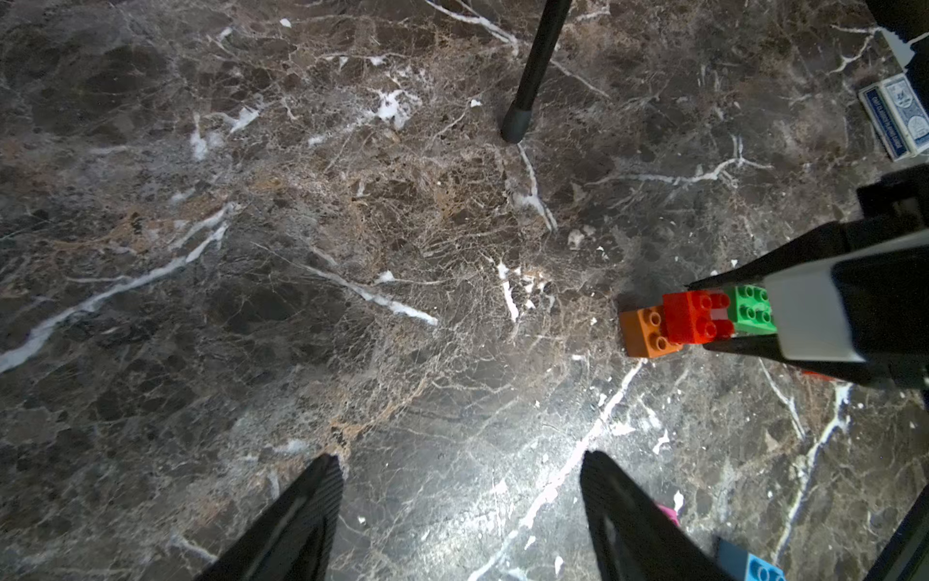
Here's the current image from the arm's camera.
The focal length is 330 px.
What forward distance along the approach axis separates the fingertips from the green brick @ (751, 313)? The green brick @ (751, 313) is 15.5 cm ahead.
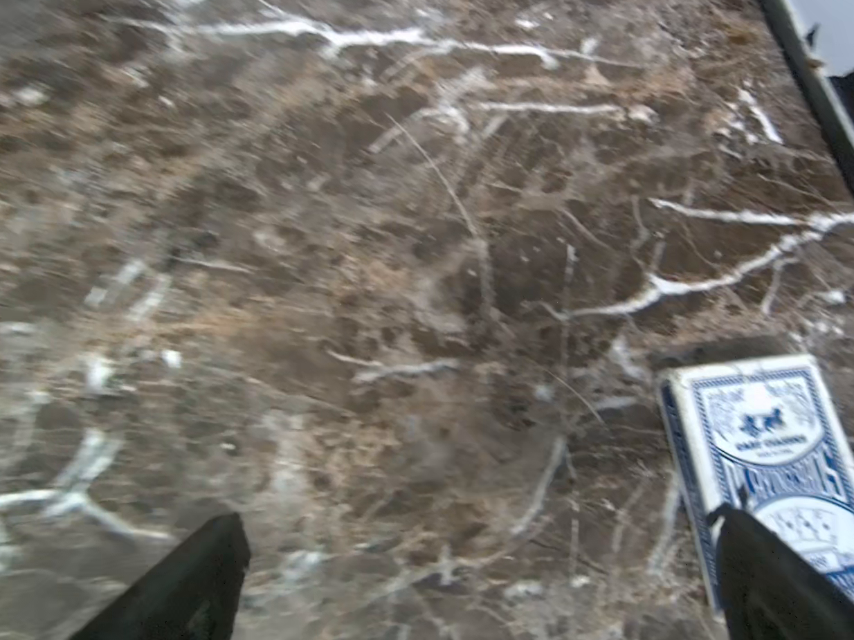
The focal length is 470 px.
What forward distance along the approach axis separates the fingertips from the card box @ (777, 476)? The card box @ (777, 476) is 7.2 cm ahead.
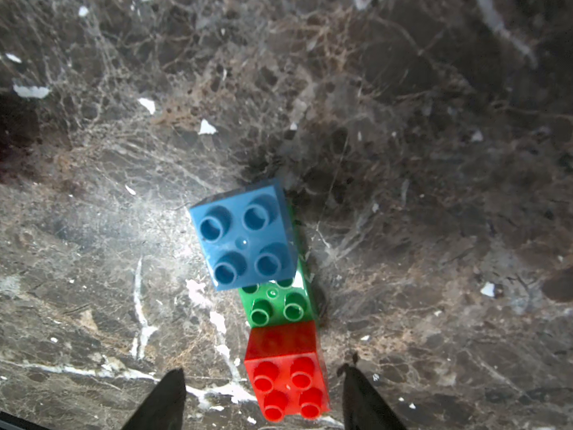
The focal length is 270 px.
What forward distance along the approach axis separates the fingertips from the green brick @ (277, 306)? The green brick @ (277, 306) is 3.5 cm ahead.
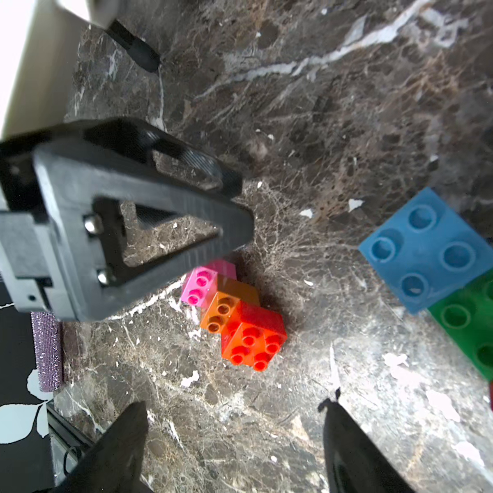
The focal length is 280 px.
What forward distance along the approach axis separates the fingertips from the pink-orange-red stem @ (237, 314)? The pink-orange-red stem @ (237, 314) is 7.3 cm ahead.
